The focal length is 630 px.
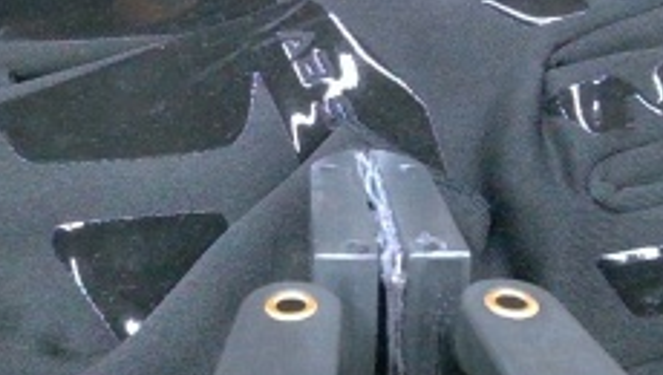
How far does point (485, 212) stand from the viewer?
0.104 m

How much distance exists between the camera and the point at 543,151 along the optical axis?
120 mm

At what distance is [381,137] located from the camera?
11.2cm

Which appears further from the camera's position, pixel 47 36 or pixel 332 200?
pixel 47 36

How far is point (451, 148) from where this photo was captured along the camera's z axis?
0.110 m

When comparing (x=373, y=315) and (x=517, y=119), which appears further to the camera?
(x=517, y=119)

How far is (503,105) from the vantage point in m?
0.112

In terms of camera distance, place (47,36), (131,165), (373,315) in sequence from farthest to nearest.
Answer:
(47,36) > (131,165) > (373,315)

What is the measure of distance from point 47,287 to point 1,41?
0.075 meters

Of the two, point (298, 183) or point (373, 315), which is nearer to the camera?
point (373, 315)

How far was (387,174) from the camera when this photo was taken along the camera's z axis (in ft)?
0.309

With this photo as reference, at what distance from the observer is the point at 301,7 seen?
0.432 ft

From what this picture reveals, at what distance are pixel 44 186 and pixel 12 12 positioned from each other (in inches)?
2.55

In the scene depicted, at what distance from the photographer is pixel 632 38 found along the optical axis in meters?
0.137

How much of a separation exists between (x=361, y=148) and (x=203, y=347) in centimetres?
4.1

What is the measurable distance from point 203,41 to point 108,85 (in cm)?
2.1

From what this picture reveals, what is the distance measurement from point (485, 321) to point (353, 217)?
23 mm

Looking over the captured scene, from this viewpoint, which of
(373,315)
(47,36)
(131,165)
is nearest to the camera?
(373,315)

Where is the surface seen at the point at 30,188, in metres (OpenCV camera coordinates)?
(-0.050, 0.000, 0.102)

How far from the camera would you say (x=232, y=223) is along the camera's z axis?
0.102 meters

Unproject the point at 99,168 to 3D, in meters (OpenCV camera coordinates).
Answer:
(-0.039, -0.003, 0.105)

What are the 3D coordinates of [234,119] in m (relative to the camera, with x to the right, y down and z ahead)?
(-0.018, -0.012, 0.113)

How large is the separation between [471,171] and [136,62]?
6.8 centimetres
